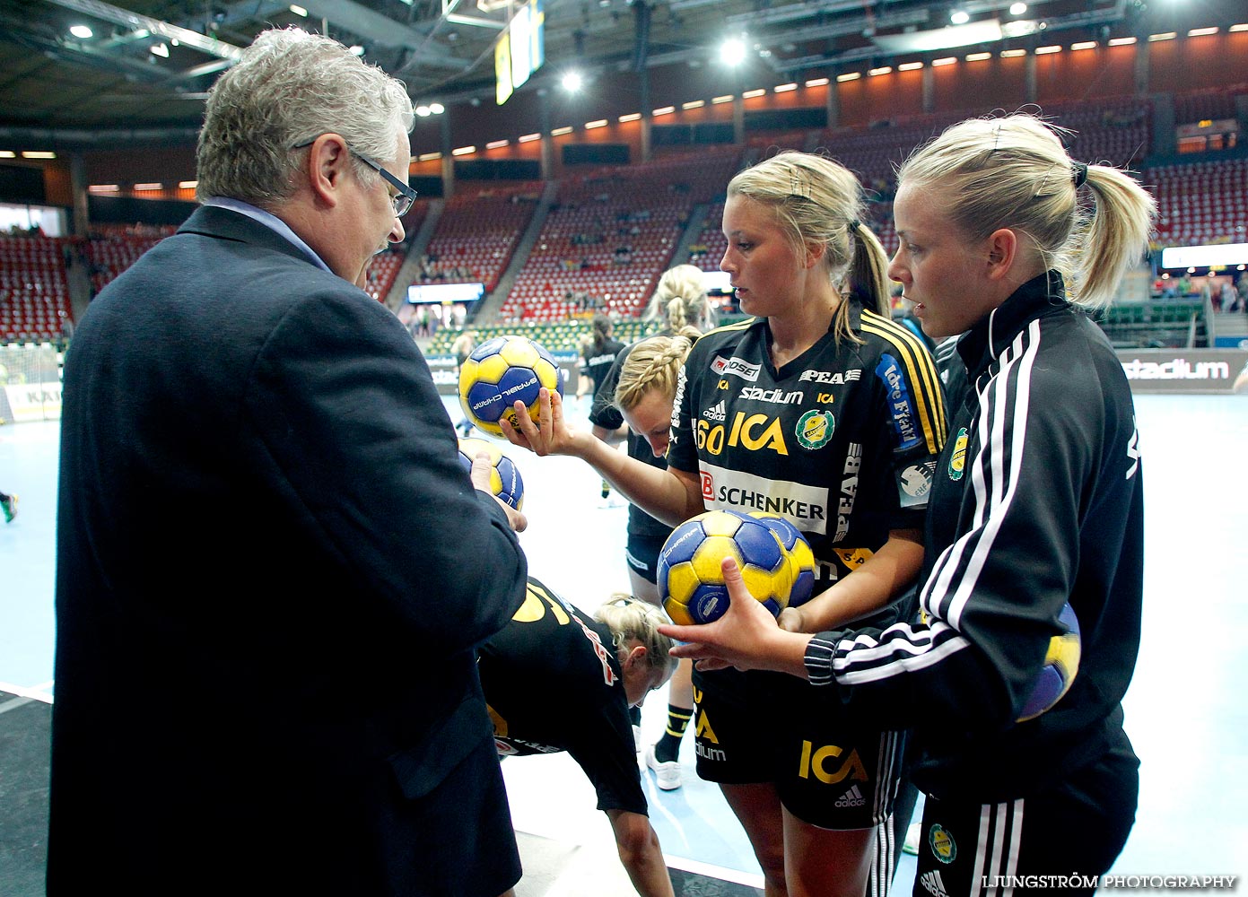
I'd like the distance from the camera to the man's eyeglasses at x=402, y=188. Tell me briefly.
Roughly 120 centimetres from the viewpoint.
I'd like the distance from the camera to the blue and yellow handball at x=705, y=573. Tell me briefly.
Roughly 135 centimetres from the viewpoint.
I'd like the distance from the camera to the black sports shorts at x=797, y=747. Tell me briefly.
Roughly 148 centimetres from the viewpoint.
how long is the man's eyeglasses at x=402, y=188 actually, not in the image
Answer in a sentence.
I make the man's eyeglasses at x=402, y=188 about 14 centimetres.
